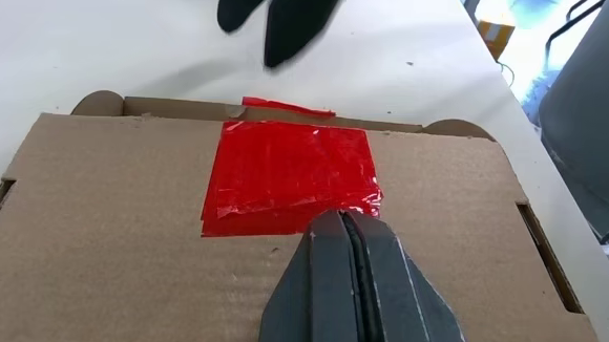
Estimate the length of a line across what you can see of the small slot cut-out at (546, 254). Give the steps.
Physical size: about 3.5 cm
Opposite edges: (521, 204), (575, 312)
Apparent size = sqrt((575 - 521)^2 + (312 - 204)^2) = 121 px
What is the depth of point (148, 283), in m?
0.094
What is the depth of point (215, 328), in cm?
8.7
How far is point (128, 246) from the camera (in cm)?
10.0
